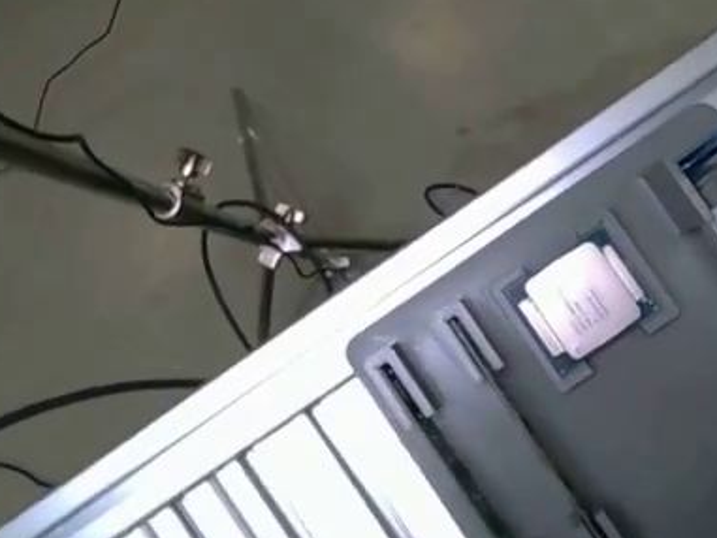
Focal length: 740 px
For this image, determine the depth of the processor at (584,300). Answer in centimetres.
31.8
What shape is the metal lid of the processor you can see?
Roughly square with rounded corners
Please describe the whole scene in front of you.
On the right, a dark grey holder with slots and recesses rests on a bright, slatted surface with a pale metal edge, and a silver chip sits in one recess. Beyond the edge, a stand made of dark poles with shiny clamps stands on a dull greyish-brown floor. Black cables loop around the stand and run across the floor.
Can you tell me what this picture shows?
A computer processor sits in a grey holder on a pale, metal-edged surface, with a metal stand and black cables on the floor below.
